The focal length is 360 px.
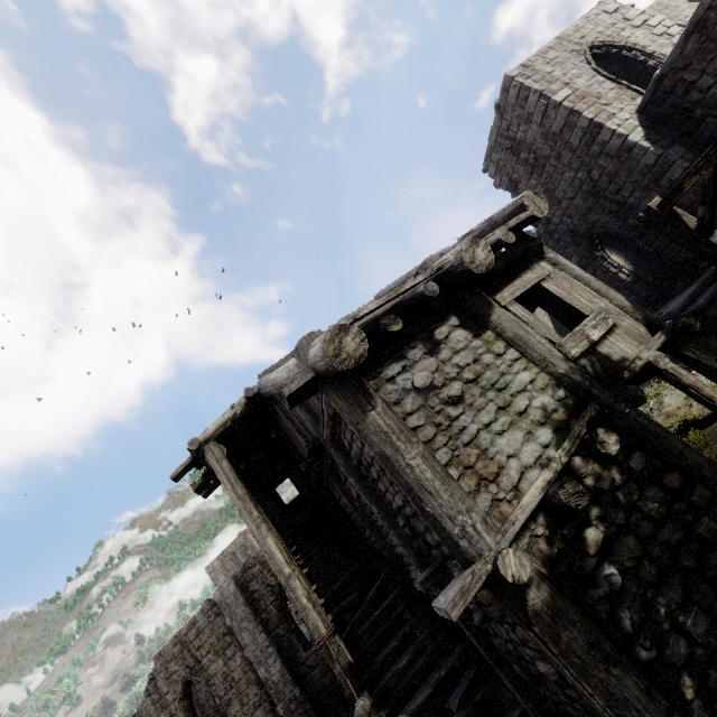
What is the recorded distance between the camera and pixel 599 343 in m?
5.62

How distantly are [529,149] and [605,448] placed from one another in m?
14.7

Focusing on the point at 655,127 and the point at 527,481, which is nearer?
the point at 527,481

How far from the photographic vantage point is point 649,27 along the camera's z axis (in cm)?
1342

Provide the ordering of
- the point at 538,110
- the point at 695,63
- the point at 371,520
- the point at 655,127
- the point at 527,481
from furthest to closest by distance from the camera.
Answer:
the point at 538,110 > the point at 655,127 > the point at 695,63 > the point at 371,520 > the point at 527,481

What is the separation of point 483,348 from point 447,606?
3.28 m

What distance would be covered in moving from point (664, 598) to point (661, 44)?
60.8 ft

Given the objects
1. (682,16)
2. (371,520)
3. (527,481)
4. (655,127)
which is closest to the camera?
(527,481)

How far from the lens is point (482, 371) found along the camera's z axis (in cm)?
505

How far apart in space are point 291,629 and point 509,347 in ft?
60.8

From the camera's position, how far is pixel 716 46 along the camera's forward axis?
9664mm

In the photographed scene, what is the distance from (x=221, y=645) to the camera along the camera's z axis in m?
17.7

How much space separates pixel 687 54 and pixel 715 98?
1481 mm

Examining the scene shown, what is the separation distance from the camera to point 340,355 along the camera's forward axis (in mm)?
4145

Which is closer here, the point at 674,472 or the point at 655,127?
the point at 674,472

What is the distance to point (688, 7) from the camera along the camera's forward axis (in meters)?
14.3

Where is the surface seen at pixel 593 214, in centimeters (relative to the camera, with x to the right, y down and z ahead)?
(940, -577, 1436)

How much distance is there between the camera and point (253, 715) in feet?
54.6

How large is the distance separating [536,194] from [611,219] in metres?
10.3

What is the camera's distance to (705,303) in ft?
36.2

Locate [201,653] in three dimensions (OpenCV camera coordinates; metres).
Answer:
(-7.85, 14.72, 17.88)

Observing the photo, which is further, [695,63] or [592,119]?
[592,119]

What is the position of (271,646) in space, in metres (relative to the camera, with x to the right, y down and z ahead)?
(-4.08, 13.54, 16.83)
